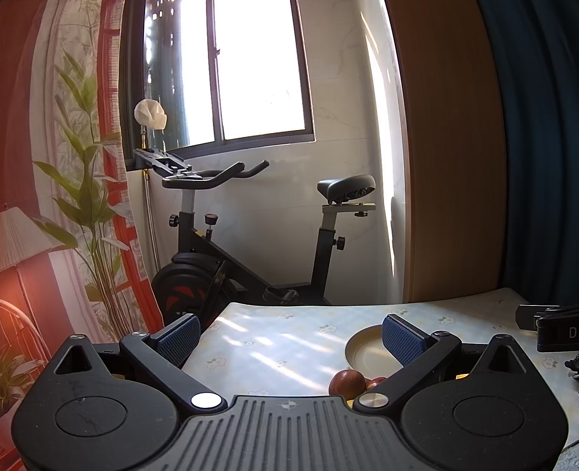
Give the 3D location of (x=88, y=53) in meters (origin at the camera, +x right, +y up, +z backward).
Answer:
(-0.607, 0.562, -0.560)

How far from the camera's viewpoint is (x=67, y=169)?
558mm

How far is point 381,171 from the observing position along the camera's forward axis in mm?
1078

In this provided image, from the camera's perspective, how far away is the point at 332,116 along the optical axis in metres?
1.198

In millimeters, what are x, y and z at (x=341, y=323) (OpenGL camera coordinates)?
(129, -218, -672)

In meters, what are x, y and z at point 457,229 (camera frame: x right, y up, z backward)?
(0.457, 0.021, -0.676)

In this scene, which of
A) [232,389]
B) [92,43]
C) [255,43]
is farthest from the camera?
[255,43]

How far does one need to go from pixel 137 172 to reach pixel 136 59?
0.762 m

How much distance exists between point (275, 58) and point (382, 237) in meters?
1.040

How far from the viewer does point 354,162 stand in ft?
4.057

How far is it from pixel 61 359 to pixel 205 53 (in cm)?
167.3

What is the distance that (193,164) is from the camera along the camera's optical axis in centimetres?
134.0

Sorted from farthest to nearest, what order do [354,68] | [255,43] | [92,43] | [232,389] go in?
[255,43] → [354,68] → [92,43] → [232,389]

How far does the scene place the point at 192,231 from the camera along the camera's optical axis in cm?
112.3

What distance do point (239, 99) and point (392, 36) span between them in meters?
0.974

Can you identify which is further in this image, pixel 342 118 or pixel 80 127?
pixel 342 118

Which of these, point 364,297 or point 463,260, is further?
point 364,297

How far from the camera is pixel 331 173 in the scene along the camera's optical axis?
4.150 ft

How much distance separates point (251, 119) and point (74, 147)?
0.968 m

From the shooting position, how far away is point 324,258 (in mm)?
1076

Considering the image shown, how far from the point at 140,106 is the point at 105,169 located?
2.620 ft

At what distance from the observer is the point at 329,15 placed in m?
1.057
